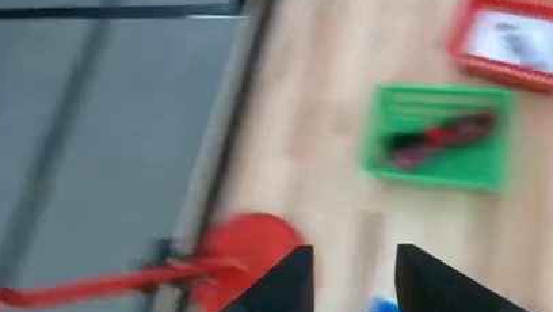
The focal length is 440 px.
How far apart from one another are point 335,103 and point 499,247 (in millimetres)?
278

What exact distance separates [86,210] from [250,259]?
1.55 meters

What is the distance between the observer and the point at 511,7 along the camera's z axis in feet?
1.80

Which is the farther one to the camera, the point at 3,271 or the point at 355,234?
the point at 3,271

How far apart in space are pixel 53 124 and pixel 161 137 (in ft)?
2.05

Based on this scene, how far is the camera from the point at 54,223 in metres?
1.91

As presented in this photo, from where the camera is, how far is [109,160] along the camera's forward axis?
1.93 m

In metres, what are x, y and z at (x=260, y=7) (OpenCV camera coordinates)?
(-0.022, -0.228, 0.701)

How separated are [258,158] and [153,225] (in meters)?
1.22

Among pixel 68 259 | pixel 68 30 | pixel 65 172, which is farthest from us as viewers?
pixel 68 30

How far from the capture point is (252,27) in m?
0.69

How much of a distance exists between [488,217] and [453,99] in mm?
140

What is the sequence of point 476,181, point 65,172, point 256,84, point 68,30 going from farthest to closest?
point 68,30, point 65,172, point 256,84, point 476,181

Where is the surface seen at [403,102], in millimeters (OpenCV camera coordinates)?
(154, -64, 523)

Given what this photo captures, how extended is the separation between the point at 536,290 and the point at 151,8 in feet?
7.05

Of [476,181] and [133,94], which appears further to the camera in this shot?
[133,94]

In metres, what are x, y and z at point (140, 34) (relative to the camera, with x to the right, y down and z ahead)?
(-0.627, -0.561, 2.159)

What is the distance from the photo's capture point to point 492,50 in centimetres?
54.1

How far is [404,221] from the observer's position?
500mm

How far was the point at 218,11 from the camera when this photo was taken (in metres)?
2.04

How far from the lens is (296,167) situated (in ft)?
1.91

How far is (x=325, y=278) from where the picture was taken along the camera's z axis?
0.51 metres

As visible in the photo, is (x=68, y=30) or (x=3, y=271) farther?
(x=68, y=30)
